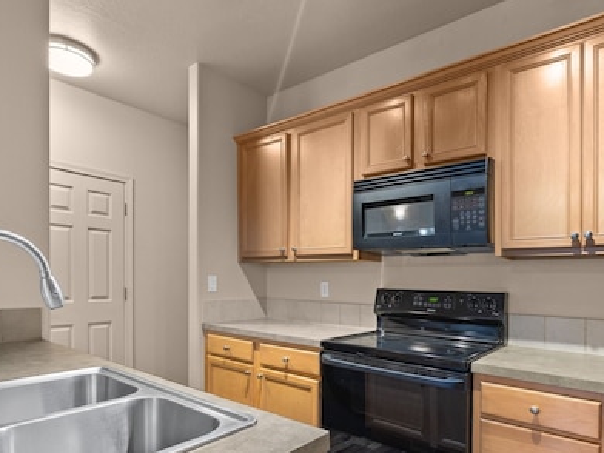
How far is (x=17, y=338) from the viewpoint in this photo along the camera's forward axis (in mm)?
2055

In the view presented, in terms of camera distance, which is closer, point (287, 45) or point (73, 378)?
point (73, 378)

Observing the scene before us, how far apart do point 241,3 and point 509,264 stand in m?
2.03

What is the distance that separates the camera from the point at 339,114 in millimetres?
2716

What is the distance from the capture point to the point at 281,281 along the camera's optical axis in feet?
11.1

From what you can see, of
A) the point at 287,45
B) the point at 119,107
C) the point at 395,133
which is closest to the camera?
the point at 395,133

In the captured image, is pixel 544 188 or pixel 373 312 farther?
pixel 373 312

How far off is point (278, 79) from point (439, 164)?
1.67 m

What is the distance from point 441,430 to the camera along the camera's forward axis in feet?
5.77

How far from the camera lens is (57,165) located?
3530mm

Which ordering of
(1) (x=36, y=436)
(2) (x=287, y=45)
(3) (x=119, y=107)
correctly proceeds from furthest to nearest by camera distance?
(3) (x=119, y=107) → (2) (x=287, y=45) → (1) (x=36, y=436)

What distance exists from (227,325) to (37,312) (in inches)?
44.2

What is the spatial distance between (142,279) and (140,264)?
5.6 inches

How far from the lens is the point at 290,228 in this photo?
2956 millimetres

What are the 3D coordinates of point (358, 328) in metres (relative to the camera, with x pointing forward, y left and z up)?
(2.78, -0.37, -0.67)

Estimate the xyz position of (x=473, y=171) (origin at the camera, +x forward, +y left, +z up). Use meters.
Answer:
(2.05, -0.82, 0.26)

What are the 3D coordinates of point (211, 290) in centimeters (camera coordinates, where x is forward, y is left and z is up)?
(311, 64, -46)

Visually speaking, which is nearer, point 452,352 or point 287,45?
point 452,352

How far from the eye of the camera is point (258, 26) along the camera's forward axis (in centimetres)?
272

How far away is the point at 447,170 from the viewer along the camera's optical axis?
2149 mm

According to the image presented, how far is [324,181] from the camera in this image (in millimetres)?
2769

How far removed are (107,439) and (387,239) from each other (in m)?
1.65

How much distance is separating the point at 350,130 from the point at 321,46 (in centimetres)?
67
